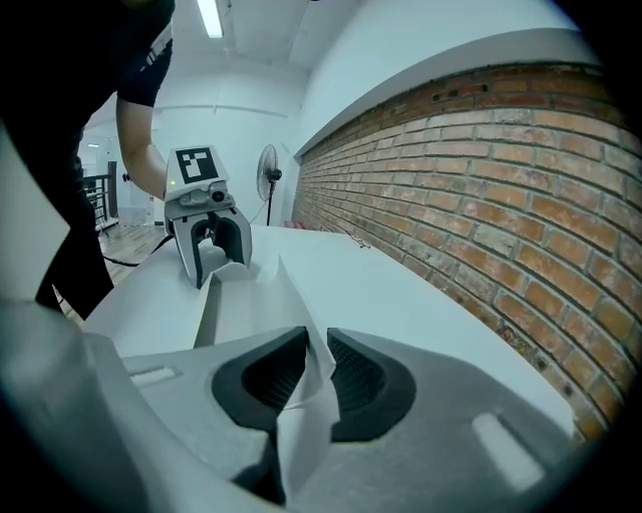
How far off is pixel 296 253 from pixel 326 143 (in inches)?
58.21

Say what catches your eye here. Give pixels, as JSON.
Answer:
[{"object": "brick wall", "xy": [483, 171]}]

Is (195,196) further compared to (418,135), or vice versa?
(418,135)

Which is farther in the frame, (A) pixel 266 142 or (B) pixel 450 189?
(A) pixel 266 142

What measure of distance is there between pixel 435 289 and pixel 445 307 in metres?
0.073

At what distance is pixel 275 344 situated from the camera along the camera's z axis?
0.079 metres

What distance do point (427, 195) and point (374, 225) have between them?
0.940 feet

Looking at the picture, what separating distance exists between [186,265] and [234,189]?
8.317 ft

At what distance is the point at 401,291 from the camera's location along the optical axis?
28.2 centimetres

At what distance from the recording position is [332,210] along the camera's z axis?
113.1cm

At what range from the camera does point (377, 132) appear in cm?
64.3

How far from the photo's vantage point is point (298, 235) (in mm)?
477

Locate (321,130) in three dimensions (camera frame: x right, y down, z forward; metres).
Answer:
(0.003, -1.059, 1.073)

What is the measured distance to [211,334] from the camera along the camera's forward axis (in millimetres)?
125

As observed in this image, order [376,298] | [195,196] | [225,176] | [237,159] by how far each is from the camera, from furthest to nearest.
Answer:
[237,159]
[376,298]
[225,176]
[195,196]

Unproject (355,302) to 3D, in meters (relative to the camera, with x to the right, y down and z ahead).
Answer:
(0.054, 0.074, 0.228)

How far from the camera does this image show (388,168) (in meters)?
0.596

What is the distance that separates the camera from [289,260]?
30.7cm
